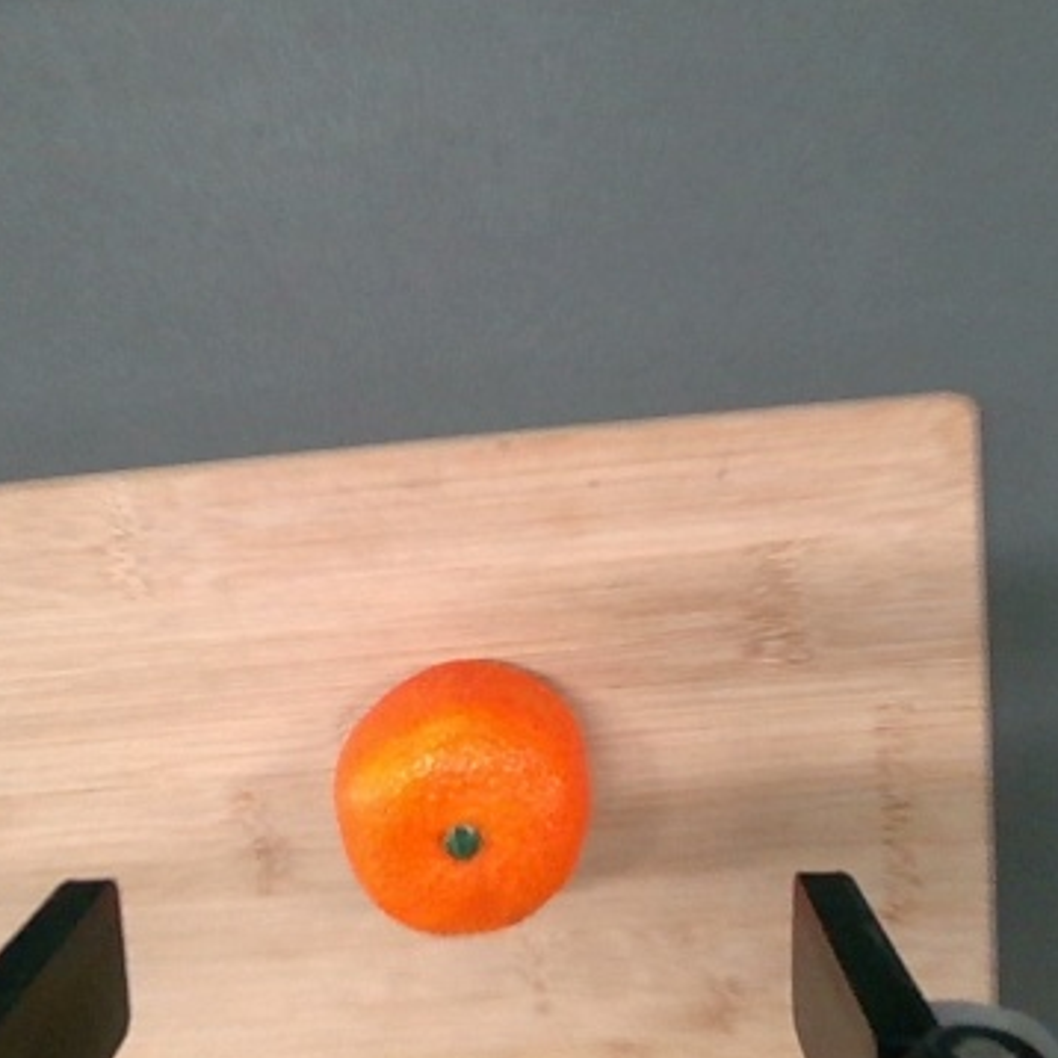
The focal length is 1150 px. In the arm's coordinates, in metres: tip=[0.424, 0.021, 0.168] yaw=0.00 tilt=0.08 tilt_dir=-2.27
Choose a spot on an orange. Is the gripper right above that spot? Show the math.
Orange: at (462, 796)
Where the gripper would land: (526, 660)
Error right in the picture: about -0.014 m
Error up in the picture: about -0.022 m
Picture right, in the arm's axes = (cos(yaw), sin(yaw)) = (cos(0.00), sin(0.00)) = (1.000, 0.000)
Picture up, in the arm's axes = (-sin(yaw), cos(yaw)) = (0.000, 1.000)
Move = error right * picture right + error up * picture up = -0.014 * (1.000, 0.000) + (-0.022) * (0.000, 1.000) = (-0.014, -0.022) m
Target = tip + move = (0.424, 0.021) + (-0.014, -0.022) = (0.410, -0.001) m
Distance to move = sqrt((-0.014)^2 + (-0.022)^2) = 0.026 m
Lined up (within 0.02 m)? 0.026 >= 0.02, so no
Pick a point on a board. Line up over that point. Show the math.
Board: at (763, 595)
Where the gripper would land: (526, 660)
Error right in the picture: about 0.066 m
Error up in the picture: about 0.016 m
Picture right, in the arm's axes = (cos(yaw), sin(yaw)) = (cos(0.00), sin(0.00)) = (1.000, 0.000)
Picture up, in the arm's axes = (-sin(yaw), cos(yaw)) = (0.000, 1.000)
Move = error right * picture right + error up * picture up = 0.066 * (1.000, 0.000) + 0.016 * (0.000, 1.000) = (0.066, 0.016) m
Target = tip + move = (0.424, 0.021) + (0.066, 0.016) = (0.490, 0.037) m
Distance to move = sqrt(0.066^2 + 0.016^2) = 0.068 m
Already lined up (within 0.02 m)? 0.068 >= 0.02, so no
